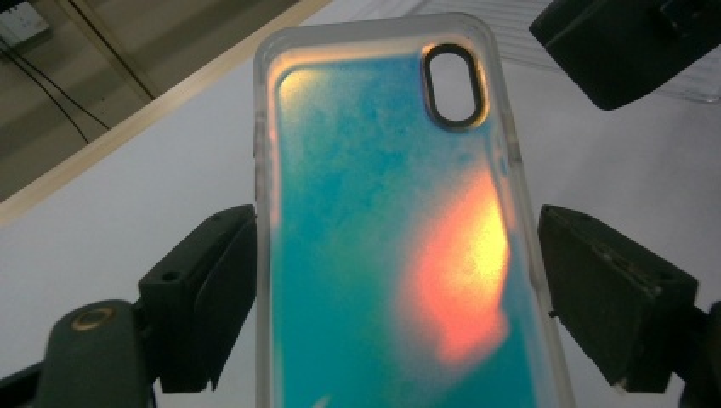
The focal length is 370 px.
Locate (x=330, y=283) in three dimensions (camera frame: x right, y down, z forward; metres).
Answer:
(-0.007, 0.018, 0.083)

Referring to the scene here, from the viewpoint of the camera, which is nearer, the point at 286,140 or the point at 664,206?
the point at 286,140

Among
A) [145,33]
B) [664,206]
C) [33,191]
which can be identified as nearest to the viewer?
[664,206]

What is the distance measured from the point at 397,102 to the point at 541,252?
2.04 inches

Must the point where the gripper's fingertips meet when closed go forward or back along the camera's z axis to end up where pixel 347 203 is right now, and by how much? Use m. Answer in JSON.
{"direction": "back", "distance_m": 0.025}

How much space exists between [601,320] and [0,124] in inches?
58.89

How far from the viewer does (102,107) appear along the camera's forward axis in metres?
1.229

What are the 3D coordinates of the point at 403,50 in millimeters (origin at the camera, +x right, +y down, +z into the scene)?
(12, -42, 100)

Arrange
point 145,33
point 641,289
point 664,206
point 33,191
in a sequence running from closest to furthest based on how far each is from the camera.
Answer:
point 641,289
point 664,206
point 33,191
point 145,33

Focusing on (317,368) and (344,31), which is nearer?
(317,368)

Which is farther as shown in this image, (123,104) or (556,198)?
(123,104)

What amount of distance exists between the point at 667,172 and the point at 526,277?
15.5 centimetres

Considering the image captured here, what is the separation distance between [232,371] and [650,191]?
0.727 ft

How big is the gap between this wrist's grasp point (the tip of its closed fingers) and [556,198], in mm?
119

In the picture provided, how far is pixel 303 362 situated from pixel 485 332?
0.130 feet

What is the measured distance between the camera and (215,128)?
0.314 m

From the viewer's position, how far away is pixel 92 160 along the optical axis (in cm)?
38.7

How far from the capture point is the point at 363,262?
0.084 meters

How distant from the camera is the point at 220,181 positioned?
0.885 feet

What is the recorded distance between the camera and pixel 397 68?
0.099m

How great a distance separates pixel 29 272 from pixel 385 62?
12.03 inches

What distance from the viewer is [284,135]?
9.4 centimetres

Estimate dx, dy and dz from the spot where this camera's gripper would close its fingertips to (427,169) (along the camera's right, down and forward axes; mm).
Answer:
(7, -16, -23)

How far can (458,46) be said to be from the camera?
10.0cm

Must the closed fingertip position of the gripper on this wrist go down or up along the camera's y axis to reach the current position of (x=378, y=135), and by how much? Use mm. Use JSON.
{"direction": "up", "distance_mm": 25}

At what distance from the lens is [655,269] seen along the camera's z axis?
64mm

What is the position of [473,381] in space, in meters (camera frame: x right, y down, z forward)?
(0.024, 0.037, 0.077)
